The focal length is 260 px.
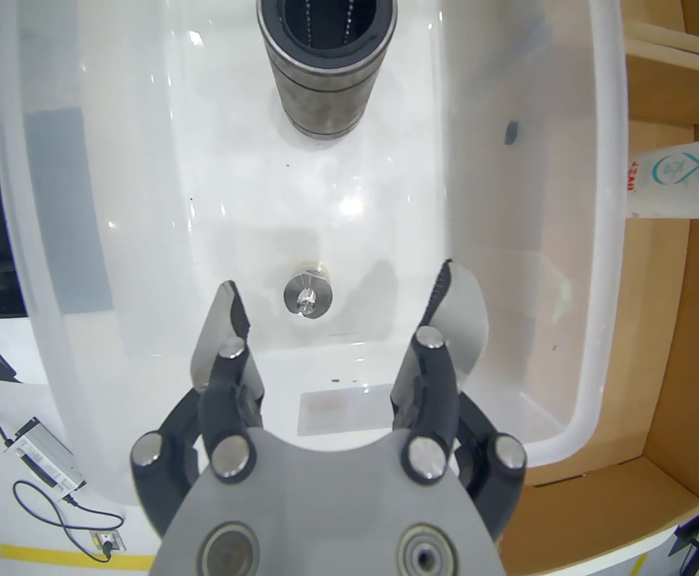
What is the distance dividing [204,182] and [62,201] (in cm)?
9.5

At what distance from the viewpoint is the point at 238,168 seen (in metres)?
0.160

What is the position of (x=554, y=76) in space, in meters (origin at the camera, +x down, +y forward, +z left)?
(-0.074, 0.086, -0.078)

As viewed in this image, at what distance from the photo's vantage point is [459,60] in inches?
5.49

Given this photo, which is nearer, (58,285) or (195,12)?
(195,12)

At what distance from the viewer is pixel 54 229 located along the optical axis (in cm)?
15.9

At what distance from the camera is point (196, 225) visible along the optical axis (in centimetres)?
16.5

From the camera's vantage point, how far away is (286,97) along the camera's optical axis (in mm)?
121

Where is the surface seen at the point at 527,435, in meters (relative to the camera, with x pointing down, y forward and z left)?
(0.066, 0.104, -0.078)

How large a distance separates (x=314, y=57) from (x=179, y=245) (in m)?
0.135

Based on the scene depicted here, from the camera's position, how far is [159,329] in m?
0.174

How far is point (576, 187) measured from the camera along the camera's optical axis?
86mm

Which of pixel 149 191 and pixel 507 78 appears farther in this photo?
pixel 149 191

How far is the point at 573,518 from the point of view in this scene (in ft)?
0.626

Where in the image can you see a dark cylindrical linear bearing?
[325,70]

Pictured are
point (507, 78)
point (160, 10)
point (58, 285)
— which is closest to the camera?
point (507, 78)

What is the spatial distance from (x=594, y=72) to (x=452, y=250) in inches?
4.27

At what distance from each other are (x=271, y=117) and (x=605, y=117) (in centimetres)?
15.9
